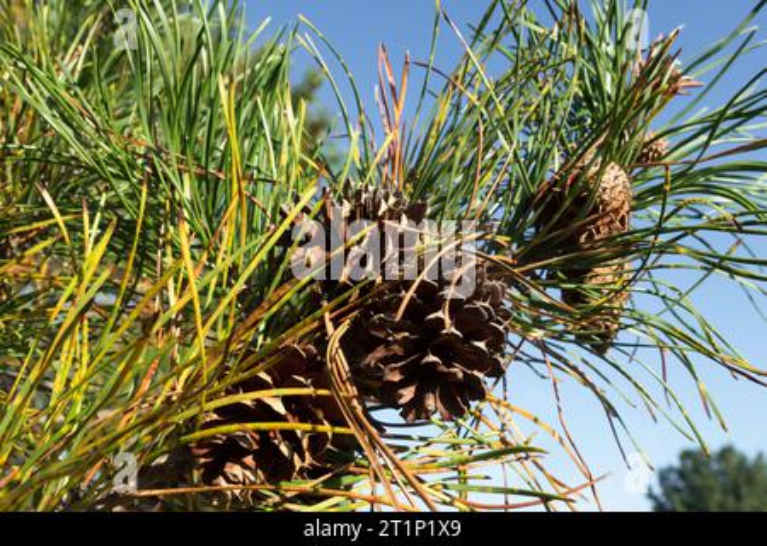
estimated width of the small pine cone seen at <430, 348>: 6 cm
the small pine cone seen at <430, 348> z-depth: 47 cm
